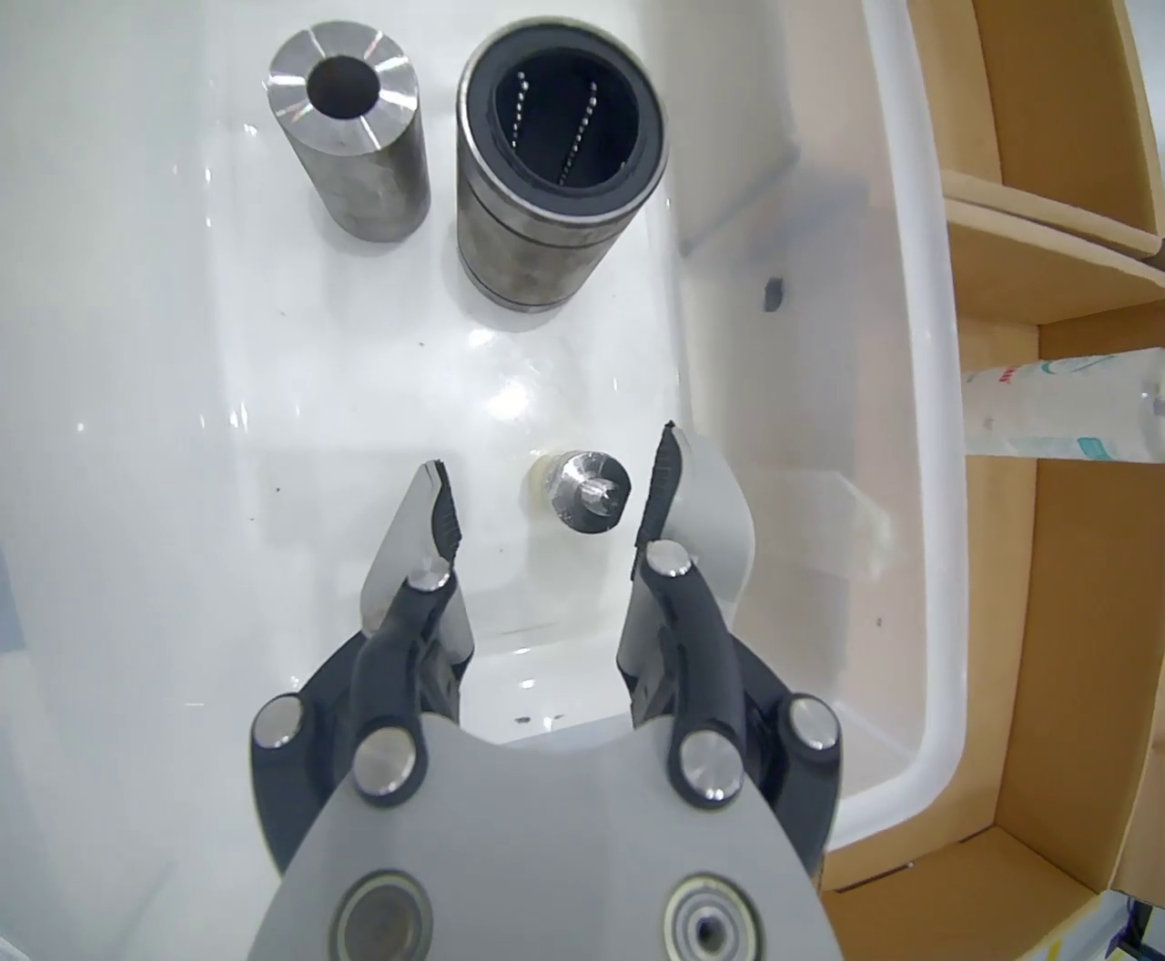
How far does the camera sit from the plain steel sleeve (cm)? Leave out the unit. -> 10.8
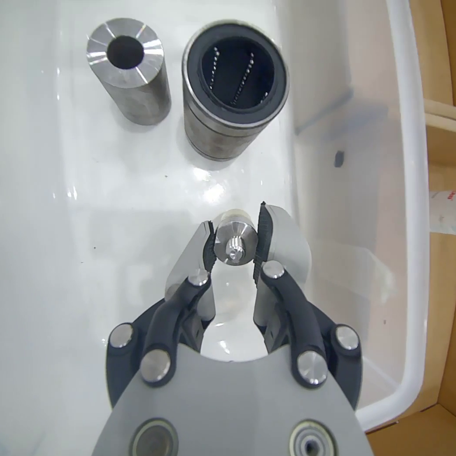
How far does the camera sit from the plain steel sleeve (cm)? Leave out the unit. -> 10.3
